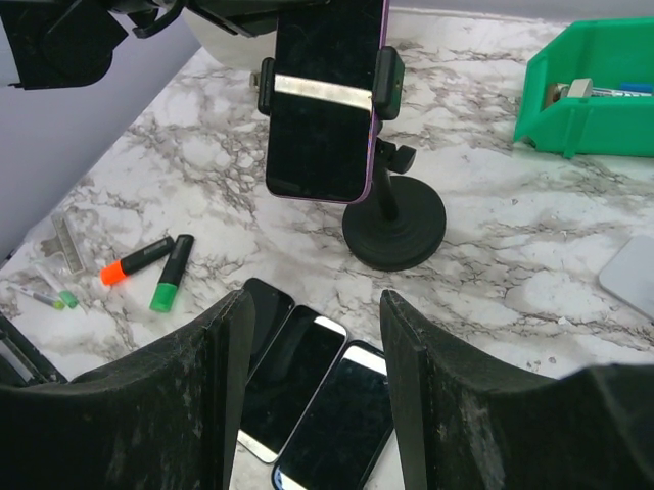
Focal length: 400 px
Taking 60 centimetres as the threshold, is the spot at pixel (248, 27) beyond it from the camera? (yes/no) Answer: no
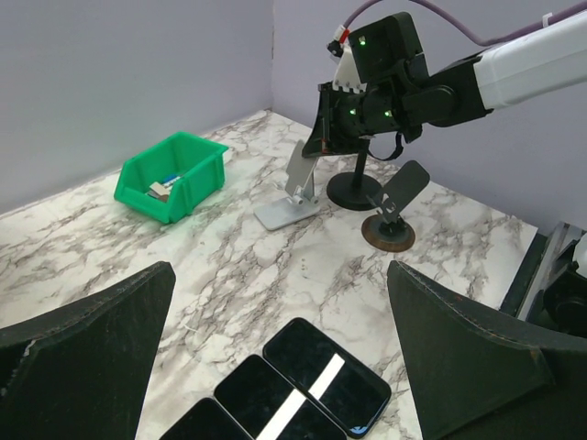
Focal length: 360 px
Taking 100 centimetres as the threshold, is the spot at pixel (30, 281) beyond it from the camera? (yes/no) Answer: no
